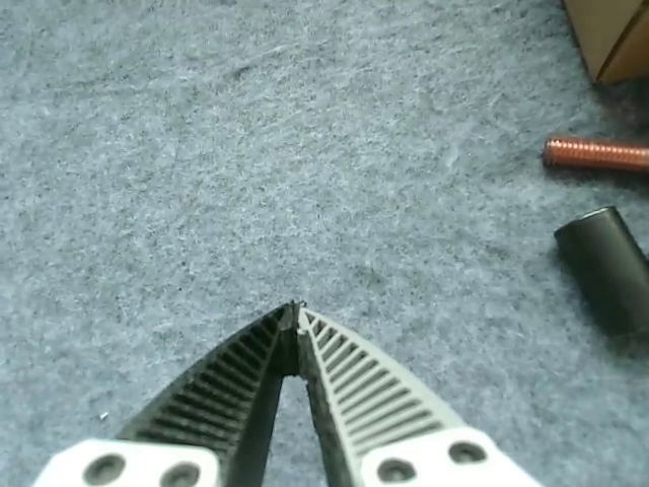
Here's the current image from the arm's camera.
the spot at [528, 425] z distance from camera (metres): 0.133
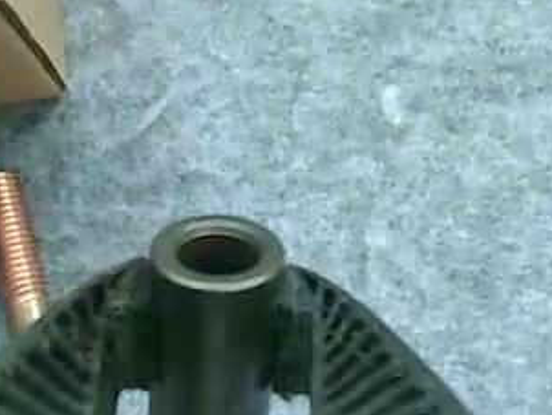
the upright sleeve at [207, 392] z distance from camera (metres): 0.117
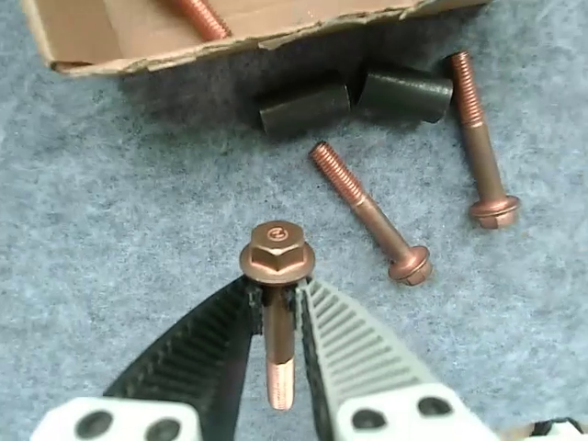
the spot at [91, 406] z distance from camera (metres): 0.074
